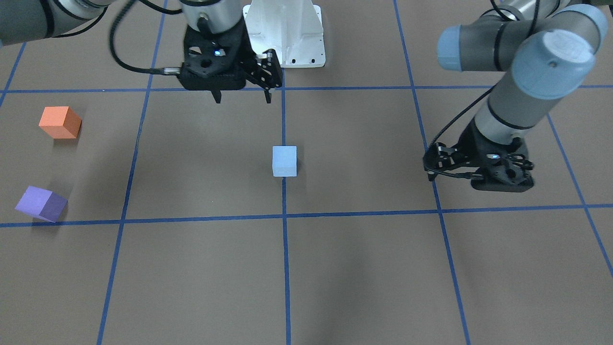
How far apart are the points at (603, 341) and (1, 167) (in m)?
1.513
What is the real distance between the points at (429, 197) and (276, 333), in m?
0.510
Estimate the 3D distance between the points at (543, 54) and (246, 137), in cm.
70.2
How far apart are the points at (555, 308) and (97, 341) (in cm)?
103.1
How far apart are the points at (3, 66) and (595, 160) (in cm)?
174.4
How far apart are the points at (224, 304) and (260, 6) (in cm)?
80.6
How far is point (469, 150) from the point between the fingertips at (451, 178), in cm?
13.6
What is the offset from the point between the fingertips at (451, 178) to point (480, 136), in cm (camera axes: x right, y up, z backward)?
-1.8, 6.6, 14.5
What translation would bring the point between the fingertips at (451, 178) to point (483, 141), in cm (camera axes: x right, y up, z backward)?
-1.5, 5.9, 14.9
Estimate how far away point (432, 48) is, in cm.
109.8
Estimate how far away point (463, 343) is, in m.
0.730
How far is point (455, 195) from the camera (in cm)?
88.3
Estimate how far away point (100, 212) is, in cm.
81.7
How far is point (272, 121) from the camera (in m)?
0.948
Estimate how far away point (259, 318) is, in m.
0.733
